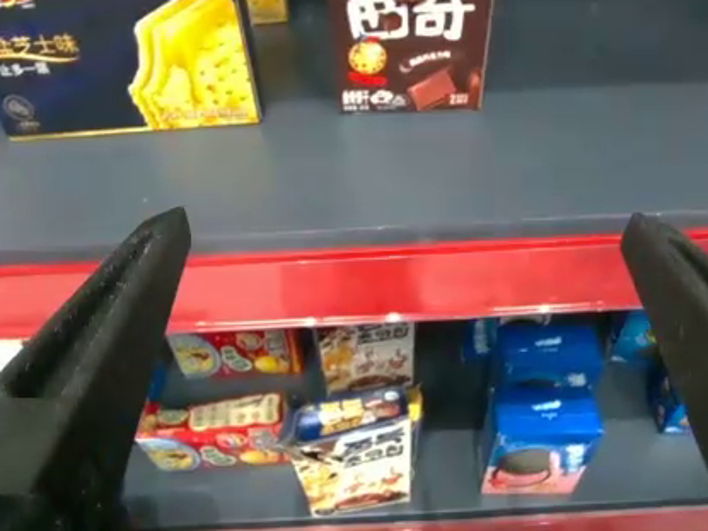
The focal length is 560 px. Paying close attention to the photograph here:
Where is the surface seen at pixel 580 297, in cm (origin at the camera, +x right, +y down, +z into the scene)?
(11.9, 1.7, 28.7)

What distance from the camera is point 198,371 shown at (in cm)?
70.1

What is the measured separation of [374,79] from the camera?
0.330m

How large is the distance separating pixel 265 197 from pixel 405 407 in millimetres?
273

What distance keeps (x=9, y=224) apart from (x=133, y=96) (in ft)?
0.328

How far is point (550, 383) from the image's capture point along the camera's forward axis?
0.539m

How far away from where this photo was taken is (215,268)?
0.277 meters

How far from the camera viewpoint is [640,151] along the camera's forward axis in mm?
315

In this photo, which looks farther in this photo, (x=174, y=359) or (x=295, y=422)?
(x=174, y=359)

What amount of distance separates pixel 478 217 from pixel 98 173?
21.8 centimetres

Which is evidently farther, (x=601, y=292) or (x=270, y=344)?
(x=270, y=344)

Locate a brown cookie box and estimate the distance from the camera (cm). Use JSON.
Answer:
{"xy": [412, 24], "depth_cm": 30.5}

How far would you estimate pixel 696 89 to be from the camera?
0.357 m

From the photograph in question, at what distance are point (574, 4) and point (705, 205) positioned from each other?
0.246 meters

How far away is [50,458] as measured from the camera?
0.224 ft

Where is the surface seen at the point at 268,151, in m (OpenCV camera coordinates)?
(-0.050, -0.068, 0.328)

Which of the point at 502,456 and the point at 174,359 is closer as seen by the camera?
the point at 502,456

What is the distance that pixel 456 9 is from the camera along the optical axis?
29.8 cm
